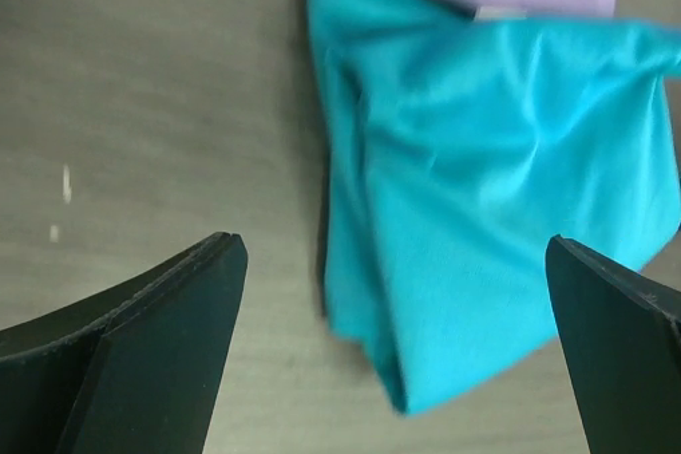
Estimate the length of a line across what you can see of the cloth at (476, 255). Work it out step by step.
Real size ≈ 17.2 cm
Edges: (459, 394), (505, 20)
Apparent size = √((505 - 459)² + (394 - 20)²) = 377 px
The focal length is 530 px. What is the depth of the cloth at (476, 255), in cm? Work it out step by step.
Distance = focal length × real size / apparent size = 530 × 17.2 / 377 = 24.2 cm
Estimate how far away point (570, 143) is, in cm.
28.0
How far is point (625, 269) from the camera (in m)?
0.111
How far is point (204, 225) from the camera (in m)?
0.215
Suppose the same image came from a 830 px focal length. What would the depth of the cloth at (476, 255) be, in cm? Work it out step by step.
Distance = focal length × real size / apparent size = 830 × 17.2 / 377 = 37.9 cm
